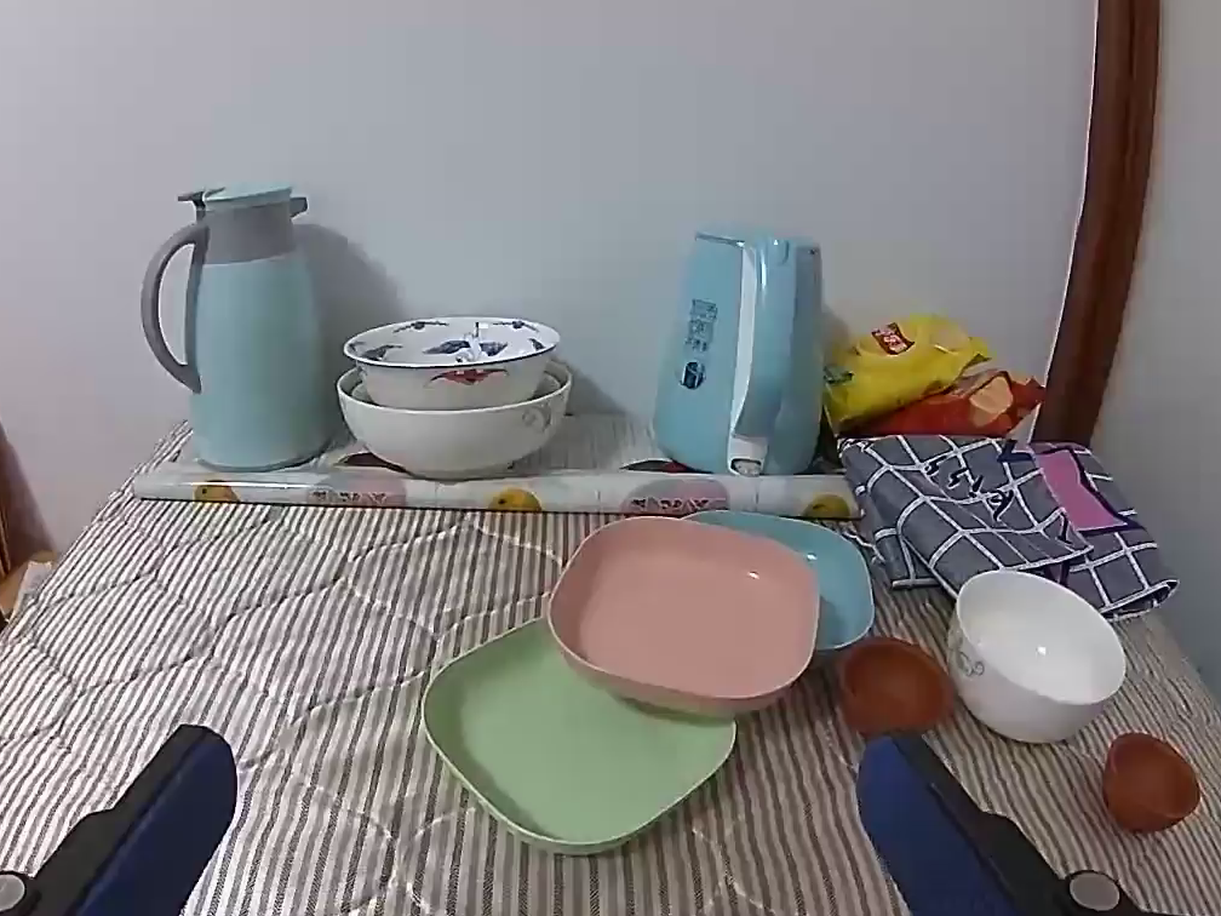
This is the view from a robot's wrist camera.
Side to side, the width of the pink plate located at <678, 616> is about 5.7 inches.
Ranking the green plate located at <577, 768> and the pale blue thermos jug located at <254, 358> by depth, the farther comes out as the pale blue thermos jug.
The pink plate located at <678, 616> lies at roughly 16.7 inches from the camera.
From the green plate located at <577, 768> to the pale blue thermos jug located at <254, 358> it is 16.4 inches.
